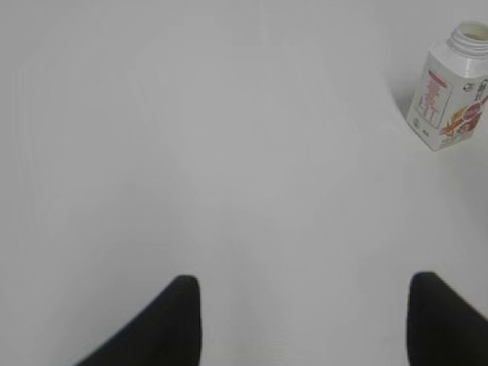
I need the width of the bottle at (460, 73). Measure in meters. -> 0.064
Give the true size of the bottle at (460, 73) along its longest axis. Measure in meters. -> 0.127
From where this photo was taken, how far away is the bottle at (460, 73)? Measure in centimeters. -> 42.1
